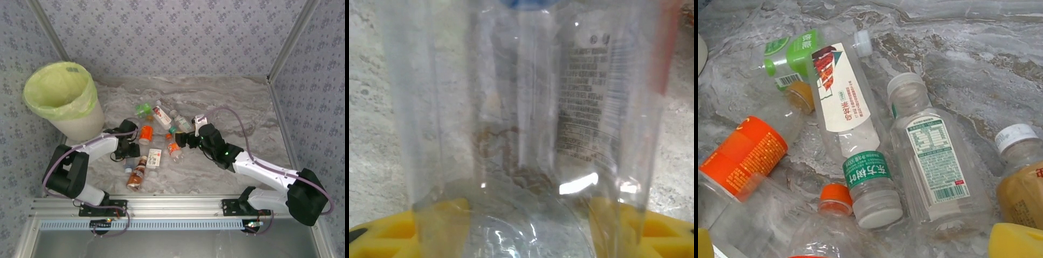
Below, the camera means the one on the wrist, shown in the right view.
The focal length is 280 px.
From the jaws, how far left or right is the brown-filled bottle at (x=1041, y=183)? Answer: 0.127 metres right
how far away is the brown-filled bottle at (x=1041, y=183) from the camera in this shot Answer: 0.183 metres
